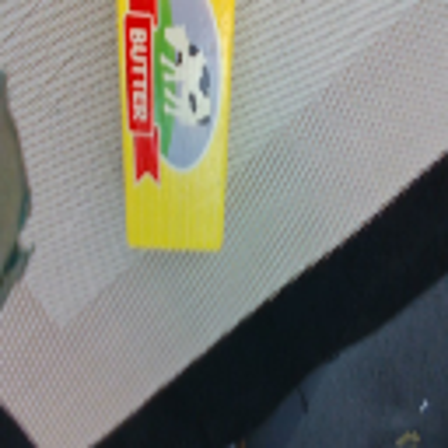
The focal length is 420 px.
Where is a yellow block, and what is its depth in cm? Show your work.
Pixel: (176, 54)
Opposite edges: (124, 126), (225, 126)
Size in the image = 225 - 124 = 101 px
Actual size ≈ 3.1 cm
Distance = focal length * actual size / size in the image = 420 * 3.1 / 101 = 12.9 cm
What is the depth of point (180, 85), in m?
0.128
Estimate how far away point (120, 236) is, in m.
0.158
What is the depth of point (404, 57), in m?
0.146
